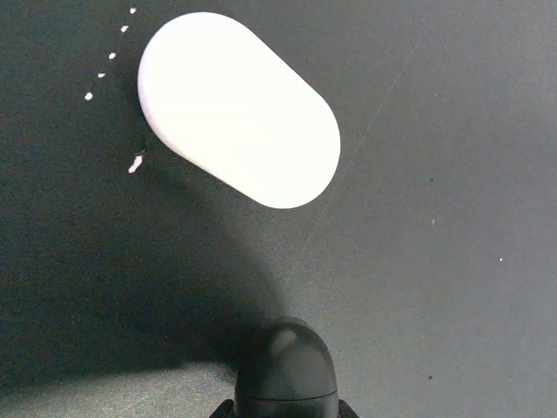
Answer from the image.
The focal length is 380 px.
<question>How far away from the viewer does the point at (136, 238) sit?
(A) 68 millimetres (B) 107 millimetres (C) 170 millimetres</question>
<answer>B</answer>
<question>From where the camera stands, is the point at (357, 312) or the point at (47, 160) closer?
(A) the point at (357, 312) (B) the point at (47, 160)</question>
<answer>B</answer>
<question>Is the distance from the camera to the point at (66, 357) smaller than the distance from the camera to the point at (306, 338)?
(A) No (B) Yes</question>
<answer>B</answer>
